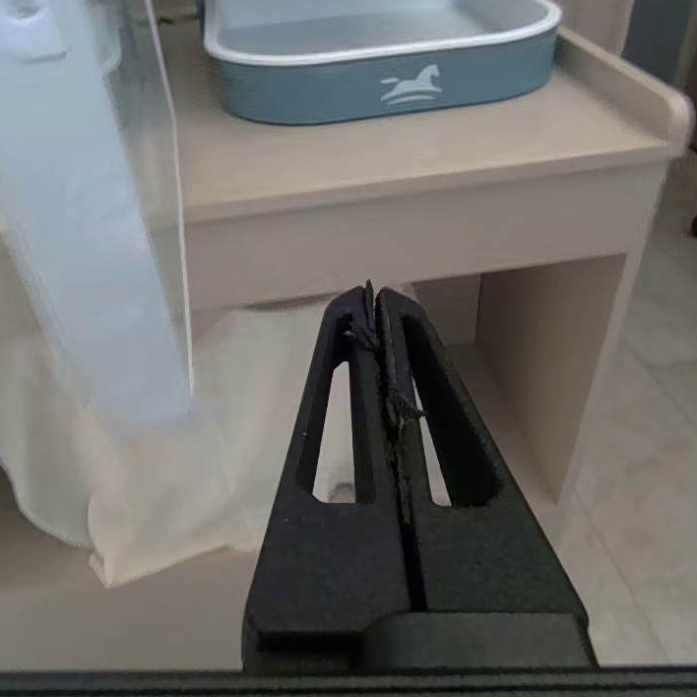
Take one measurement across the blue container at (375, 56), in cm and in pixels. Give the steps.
True size ≈ 31.3 cm
Edges: (211, 56), (552, 56)
Size in the image = 552 - 211 = 341 px
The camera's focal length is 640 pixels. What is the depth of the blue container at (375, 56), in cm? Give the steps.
Distance from the camera = focal length · true size / size in the image = 640 · 31.3 / 341 = 58.7 cm
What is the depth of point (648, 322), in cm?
160.5
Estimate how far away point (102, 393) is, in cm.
25.8
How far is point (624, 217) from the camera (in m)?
0.544
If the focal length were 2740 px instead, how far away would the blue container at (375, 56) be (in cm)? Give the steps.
Distance from the camera = focal length · true size / size in the image = 2740 · 31.3 / 341 = 251.5 cm
